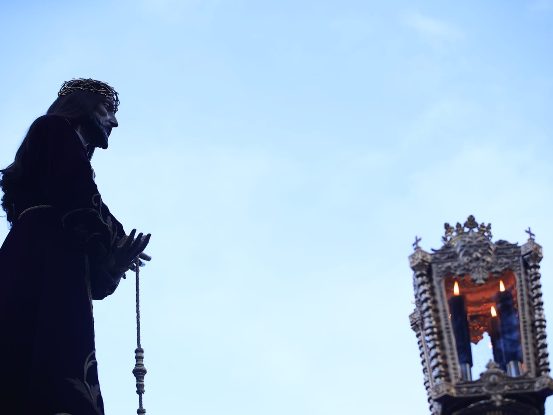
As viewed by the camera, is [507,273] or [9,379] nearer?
[9,379]

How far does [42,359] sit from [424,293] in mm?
3343

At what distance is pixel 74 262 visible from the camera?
7500mm

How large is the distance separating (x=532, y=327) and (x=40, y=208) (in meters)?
4.32

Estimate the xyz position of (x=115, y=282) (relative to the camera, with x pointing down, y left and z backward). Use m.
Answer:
(0.64, 1.36, -7.84)

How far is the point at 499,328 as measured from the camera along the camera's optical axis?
8.33 metres

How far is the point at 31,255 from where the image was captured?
7370 millimetres

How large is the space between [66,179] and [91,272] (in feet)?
2.65

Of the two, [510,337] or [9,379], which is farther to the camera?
[510,337]

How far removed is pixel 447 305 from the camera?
8.22m

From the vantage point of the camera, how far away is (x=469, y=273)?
819 cm

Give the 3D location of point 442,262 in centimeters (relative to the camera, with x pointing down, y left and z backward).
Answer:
(49, -147, -825)

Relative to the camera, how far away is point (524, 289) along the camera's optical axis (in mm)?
8130

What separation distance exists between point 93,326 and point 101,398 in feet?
2.01

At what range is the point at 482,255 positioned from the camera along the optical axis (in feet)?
26.9

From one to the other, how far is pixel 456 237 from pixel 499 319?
2.76ft

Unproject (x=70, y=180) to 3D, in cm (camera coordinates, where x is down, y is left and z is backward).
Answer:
(-22, 167, -750)

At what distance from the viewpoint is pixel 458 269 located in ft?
26.9

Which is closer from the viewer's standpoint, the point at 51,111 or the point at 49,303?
the point at 49,303

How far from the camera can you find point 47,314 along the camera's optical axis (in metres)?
7.00

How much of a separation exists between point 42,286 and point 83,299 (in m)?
0.34
